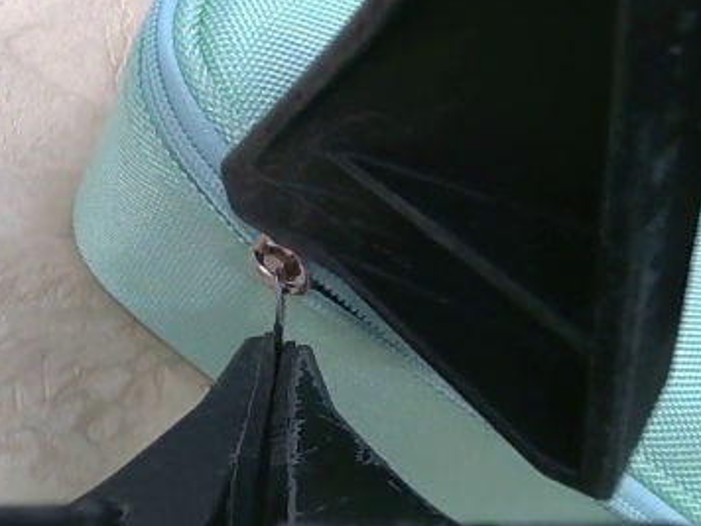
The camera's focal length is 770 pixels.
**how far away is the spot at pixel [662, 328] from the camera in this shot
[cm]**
8.2 cm

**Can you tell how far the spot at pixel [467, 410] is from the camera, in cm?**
15.0 cm

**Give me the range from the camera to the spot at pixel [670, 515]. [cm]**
16.4 cm

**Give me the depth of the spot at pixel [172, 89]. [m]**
0.144 m

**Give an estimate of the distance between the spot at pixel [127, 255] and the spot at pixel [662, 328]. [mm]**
139 mm

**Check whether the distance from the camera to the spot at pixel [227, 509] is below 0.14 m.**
Yes

